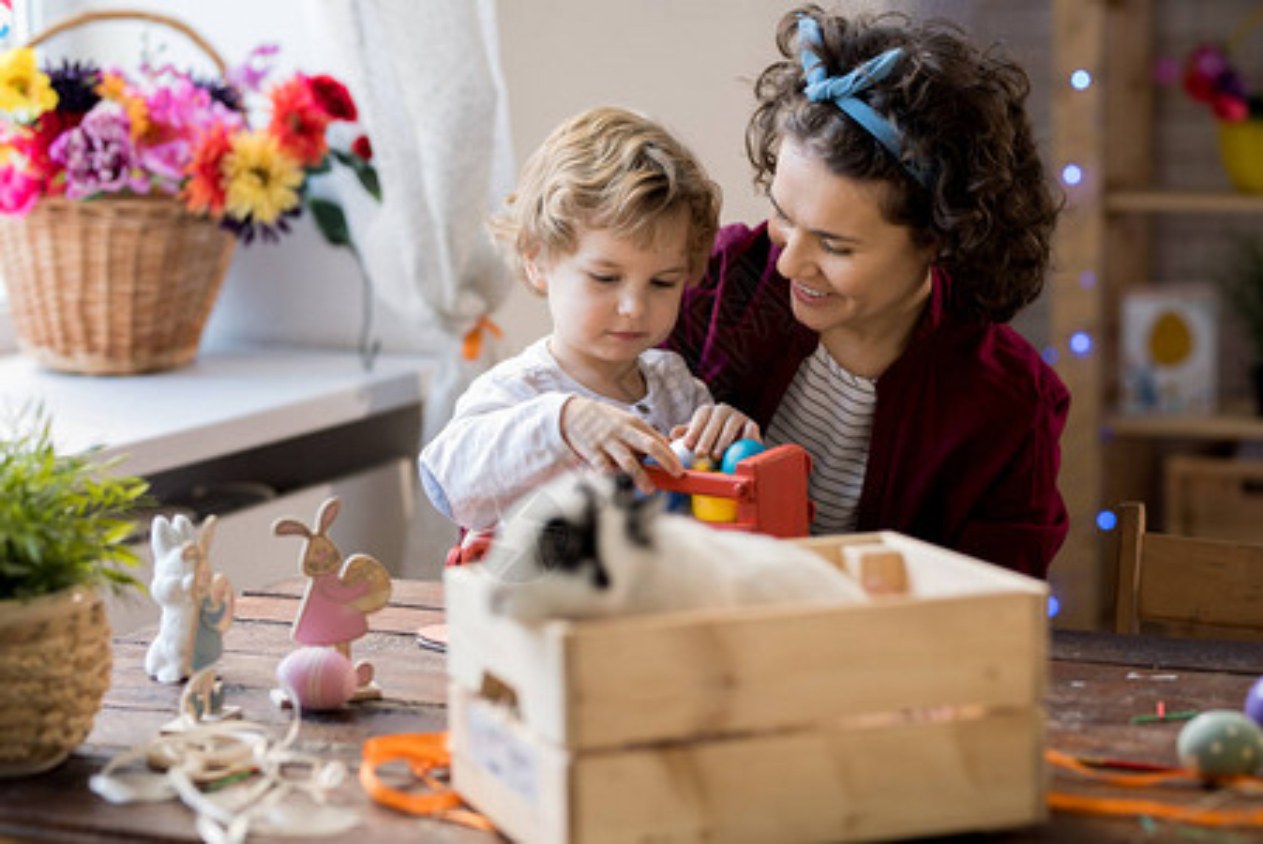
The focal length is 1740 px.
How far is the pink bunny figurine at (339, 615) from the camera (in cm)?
141.1
